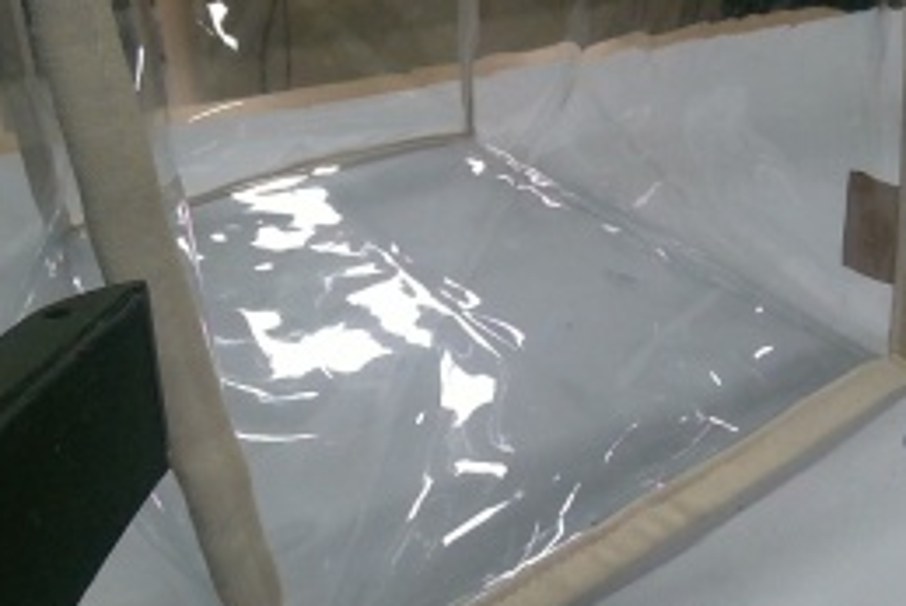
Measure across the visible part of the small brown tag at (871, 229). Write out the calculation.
True size ≈ 2.9 cm
Opposite edges: (871, 176), (871, 274)
Size in pixels = 274 − 176 = 98 px
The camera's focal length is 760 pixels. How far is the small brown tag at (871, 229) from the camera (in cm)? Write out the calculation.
Distance from the camera = focal length × true size ÷ size in pixels = 760 × 2.9 ÷ 98 = 22.5 cm
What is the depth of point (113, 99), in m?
0.087
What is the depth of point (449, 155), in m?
0.382
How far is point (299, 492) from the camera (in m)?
0.196
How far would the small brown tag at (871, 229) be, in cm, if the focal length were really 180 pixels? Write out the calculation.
Distance from the camera = focal length × true size ÷ size in pixels = 180 × 2.9 ÷ 98 = 5.3 cm
